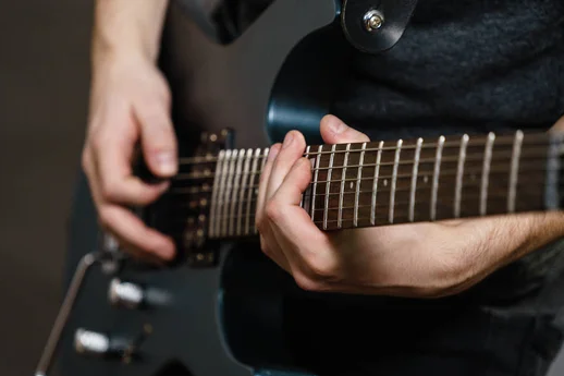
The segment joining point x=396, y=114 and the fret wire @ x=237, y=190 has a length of 11.2 cm.
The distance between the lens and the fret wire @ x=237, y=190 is 82.8 cm.
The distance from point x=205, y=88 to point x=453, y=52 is 19.5 cm.
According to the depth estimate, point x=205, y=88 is 90.7 cm from the camera.
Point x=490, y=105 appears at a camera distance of 78.2 cm.
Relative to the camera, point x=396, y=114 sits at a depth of 80.5 cm.
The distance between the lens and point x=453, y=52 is 78.7 cm.
